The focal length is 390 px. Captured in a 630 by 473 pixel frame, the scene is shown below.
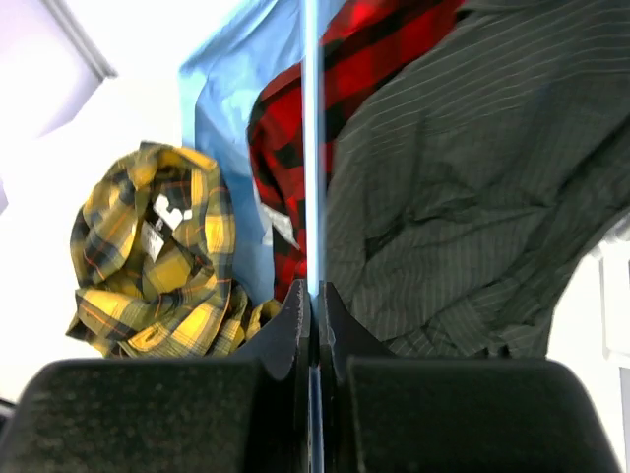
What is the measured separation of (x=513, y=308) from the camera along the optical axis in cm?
51.9

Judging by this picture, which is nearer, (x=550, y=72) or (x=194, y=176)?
(x=550, y=72)

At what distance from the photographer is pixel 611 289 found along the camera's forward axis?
0.557 metres

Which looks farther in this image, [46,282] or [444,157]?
[46,282]

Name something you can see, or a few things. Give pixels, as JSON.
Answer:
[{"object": "bare pale-blue hanger", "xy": [311, 148]}]

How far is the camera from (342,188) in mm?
380

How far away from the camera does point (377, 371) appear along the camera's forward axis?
0.109 feet

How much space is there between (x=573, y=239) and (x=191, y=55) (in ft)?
1.757

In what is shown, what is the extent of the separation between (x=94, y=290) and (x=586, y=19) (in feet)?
1.898

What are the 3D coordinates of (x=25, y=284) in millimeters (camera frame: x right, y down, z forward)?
(-527, 78, 682)

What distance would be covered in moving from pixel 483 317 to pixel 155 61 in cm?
89.1

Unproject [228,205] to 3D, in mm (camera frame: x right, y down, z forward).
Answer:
(-118, -46, 505)

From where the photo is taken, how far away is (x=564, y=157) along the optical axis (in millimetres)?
458

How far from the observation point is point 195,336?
450 mm

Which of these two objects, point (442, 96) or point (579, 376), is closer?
point (442, 96)

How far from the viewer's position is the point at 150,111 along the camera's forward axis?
80.2cm

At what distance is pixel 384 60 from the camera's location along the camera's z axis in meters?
0.379

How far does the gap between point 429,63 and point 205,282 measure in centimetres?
37.3
